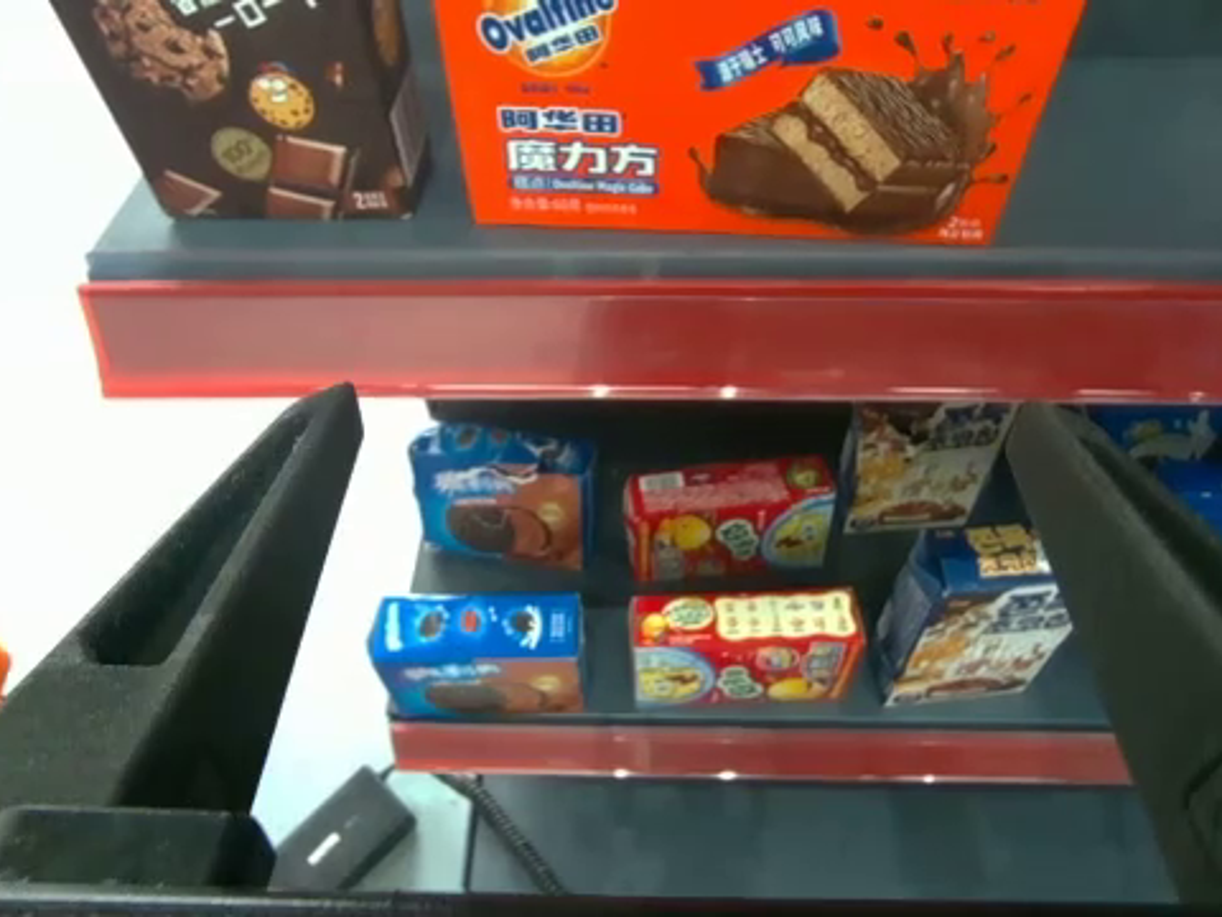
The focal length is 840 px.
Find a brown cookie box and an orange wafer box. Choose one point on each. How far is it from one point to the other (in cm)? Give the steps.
Brown cookie box: pixel (240, 103), depth ≈ 26.9 cm
Orange wafer box: pixel (759, 115), depth ≈ 25.9 cm
Gap across the image ≈ 16.6 cm
Depth gap = 26.9 − 25.9 = 1.0 cm
Distance = √(gap across the image² + depth gap²) = √(16.6² + 1.0²) = 16.6 cm
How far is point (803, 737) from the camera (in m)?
0.618
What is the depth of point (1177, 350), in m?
0.285
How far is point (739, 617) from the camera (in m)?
0.575
